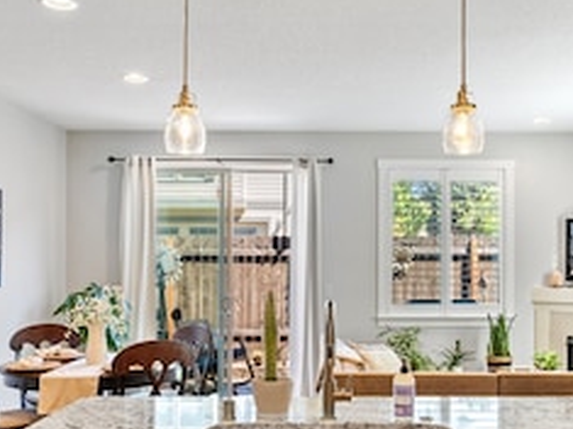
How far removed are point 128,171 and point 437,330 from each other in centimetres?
310

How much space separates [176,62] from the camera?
16.8 ft

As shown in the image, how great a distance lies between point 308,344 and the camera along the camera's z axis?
7.22 metres

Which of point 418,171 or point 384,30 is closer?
point 384,30

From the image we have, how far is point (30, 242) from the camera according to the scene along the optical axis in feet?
22.1

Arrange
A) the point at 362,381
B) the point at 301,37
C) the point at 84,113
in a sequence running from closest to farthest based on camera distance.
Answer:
the point at 362,381 < the point at 301,37 < the point at 84,113

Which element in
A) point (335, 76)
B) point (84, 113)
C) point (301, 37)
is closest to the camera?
point (301, 37)

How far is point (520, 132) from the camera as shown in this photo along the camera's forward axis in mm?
7388

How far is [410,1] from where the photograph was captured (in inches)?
154

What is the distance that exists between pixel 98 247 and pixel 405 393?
5383 mm

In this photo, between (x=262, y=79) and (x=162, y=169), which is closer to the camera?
(x=262, y=79)

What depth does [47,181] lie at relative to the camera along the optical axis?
709cm

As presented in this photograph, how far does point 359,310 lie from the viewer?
733 cm

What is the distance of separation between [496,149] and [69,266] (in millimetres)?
3997

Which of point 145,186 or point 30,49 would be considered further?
point 145,186

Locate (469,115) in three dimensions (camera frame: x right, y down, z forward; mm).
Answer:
(625, -331, 2775)

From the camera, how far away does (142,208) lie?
7340mm

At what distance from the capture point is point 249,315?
739cm

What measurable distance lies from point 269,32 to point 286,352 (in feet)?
11.5

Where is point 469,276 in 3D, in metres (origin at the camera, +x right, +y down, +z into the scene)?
(1.68, 0.57, 7.34)

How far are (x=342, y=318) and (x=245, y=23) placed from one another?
3.60 m

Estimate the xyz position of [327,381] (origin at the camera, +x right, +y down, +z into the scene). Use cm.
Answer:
(13, 53, 253)

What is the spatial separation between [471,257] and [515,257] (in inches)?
16.0
